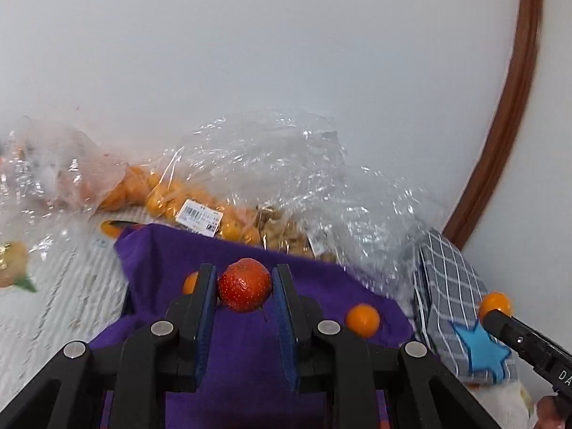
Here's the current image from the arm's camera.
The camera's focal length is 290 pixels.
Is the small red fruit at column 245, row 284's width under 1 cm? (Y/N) N
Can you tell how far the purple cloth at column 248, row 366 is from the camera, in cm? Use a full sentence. The camera sees the purple cloth at column 248, row 366 at a depth of 23 cm.
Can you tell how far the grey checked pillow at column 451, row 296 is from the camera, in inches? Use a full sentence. The grey checked pillow at column 451, row 296 appears at a camera distance of 15 in.
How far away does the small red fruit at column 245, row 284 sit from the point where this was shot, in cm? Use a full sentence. The small red fruit at column 245, row 284 is at a depth of 11 cm.
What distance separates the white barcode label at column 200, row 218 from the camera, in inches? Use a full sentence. In this image, the depth of the white barcode label at column 200, row 218 is roughly 15 in.
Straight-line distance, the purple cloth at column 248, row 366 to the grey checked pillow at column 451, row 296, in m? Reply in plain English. Straight-line distance, the purple cloth at column 248, row 366 to the grey checked pillow at column 451, row 296: 0.39 m.
